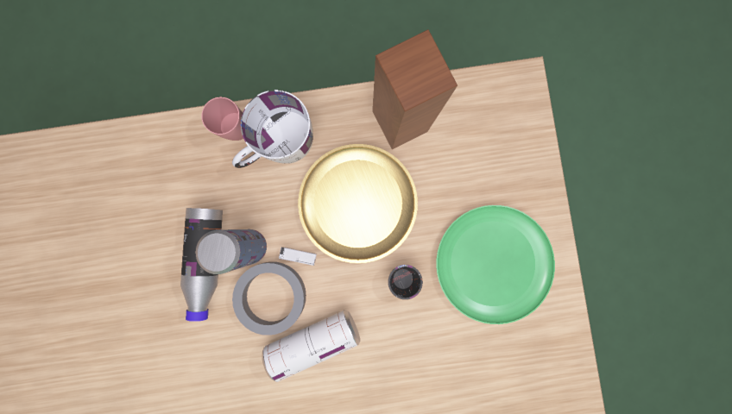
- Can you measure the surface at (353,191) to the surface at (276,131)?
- approx. 152 mm
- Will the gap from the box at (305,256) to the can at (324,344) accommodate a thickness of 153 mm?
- no
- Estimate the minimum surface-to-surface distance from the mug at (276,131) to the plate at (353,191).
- approx. 18 mm
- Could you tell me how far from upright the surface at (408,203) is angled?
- approx. 67°
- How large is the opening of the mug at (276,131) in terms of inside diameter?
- approx. 91 mm
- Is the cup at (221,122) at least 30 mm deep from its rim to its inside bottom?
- yes
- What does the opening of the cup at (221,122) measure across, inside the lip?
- approx. 50 mm
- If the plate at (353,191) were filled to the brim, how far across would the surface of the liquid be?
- approx. 172 mm
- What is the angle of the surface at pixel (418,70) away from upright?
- approx. 90°
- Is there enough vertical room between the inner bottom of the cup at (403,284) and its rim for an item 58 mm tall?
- no
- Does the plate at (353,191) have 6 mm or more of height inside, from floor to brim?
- yes
